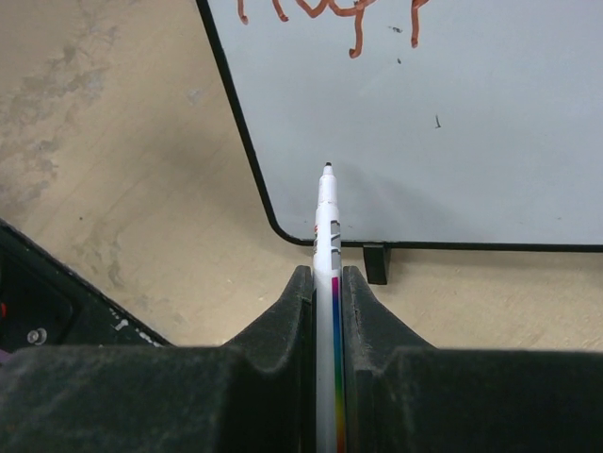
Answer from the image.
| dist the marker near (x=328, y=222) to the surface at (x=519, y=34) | 112 mm |
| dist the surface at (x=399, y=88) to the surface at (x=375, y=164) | 44 mm |
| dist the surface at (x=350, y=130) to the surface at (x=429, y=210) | 65 mm |
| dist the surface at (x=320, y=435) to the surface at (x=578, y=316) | 219 mm |
